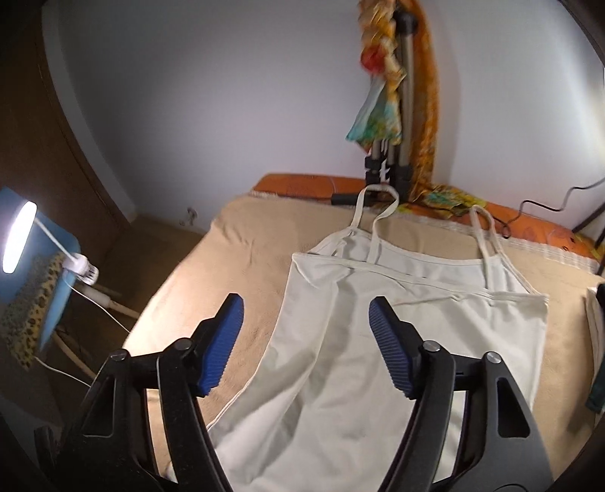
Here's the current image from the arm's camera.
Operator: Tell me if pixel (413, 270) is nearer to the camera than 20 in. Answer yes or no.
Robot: yes
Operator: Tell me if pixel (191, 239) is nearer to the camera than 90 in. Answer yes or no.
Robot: yes
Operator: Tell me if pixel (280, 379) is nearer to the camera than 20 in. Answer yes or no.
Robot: yes
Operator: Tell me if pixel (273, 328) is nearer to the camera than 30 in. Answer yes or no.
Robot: yes
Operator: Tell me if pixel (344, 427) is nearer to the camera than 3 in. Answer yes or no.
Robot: no
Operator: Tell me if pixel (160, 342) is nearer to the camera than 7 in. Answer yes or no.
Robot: no
